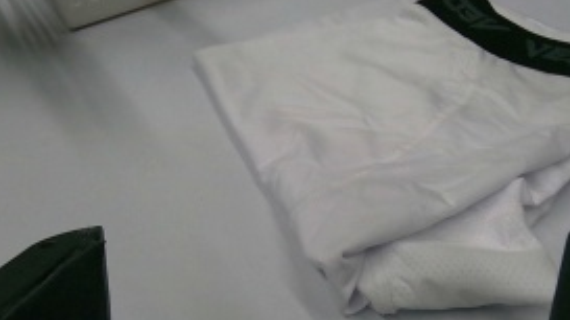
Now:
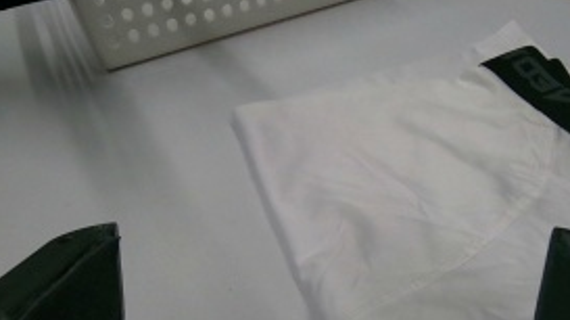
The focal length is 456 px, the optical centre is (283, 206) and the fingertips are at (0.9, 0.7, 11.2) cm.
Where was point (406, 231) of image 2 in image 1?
[351, 137]
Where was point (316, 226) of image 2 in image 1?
[273, 140]
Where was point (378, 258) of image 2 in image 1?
[328, 158]
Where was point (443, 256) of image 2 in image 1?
[383, 152]
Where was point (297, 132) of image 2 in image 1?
[254, 69]
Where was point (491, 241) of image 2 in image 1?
[424, 139]
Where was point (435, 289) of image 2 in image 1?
[375, 175]
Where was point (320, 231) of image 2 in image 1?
[277, 143]
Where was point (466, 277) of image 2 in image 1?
[402, 165]
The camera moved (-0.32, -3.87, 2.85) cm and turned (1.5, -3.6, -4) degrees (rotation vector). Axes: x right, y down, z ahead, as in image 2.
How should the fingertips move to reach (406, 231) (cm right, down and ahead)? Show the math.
Same point in image 1: (351, 137)
Lens distortion: small
Without the rotation = (351, 137) rotated by (-1.5, 3.6, 4) degrees = (385, 154)
Parallax in y = 154 - 231 = -77 px
Pixels from centre = 154 - 206 = -52 px
Depth = (focal length · move down - pixels from centre · move ahead) / parallax = (456 · (-3.87) - (-52) · 2.85) / (-77) = (-1764.72 - (-148.2)) / (-77) = -1616.52 / (-77) = 21.0 cm
Right of the camera = (x - centre x) · depth / focal length = (406 - 283) · 21.0 / 456 = 5.7 cm
Down from the camera = (y - centre y) · depth / focal length = (231 - 206) · 21.0 / 456 = 1.2 cm
From the fingertips = (right, down, depth) - fingertips = (5.7, 1.2, 21.0) - (0.9, 0.7, 11.2) = (4.8, 0.5, 9.8) cm
Would closing now pinch that exact spot? no
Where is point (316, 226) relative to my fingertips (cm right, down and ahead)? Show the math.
Same point in image 1: (273, 140)
Lens distortion: small
Without the rotation = (273, 140) rotated by (-1.5, 3.6, 4) degrees = (306, 153)
Parallax in y = 153 - 226 = -73 px
Pixels from centre = 153 - 206 = -53 px
Depth = (focal length · move down - pixels from centre · move ahead) / parallax = (456 · (-3.87) - (-53) · 2.85) / (-73) = (-1764.72 - (-151.05)) / (-73) = -1613.67 / (-73) = 22.1 cm
Right of the camera = (x - centre x) · depth / focal length = (316 - 283) · 22.1 / 456 = 1.6 cm
Down from the camera = (y - centre y) · depth / focal length = (226 - 206) · 22.1 / 456 = 1.0 cm
From the fingertips = (right, down, depth) - fingertips = (1.6, 1.0, 22.1) - (0.9, 0.7, 11.2) = (0.7, 0.3, 10.9) cm
Would closing now pinch that exact spot? no
